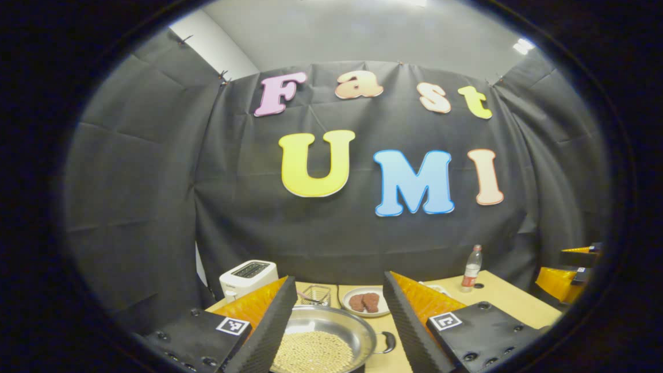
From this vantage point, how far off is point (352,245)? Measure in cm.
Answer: 72.9 cm from the camera.
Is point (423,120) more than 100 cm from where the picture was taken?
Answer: no
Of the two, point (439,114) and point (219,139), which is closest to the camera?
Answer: Point (439,114), by the look of it.
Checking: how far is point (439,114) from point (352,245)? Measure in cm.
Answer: Just about 84.1 cm.
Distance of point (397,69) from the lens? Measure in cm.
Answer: 84.7 cm, roughly.
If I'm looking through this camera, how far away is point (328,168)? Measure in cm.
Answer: Depth: 80.1 cm.
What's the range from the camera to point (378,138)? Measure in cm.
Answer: Approximately 78.9 cm.
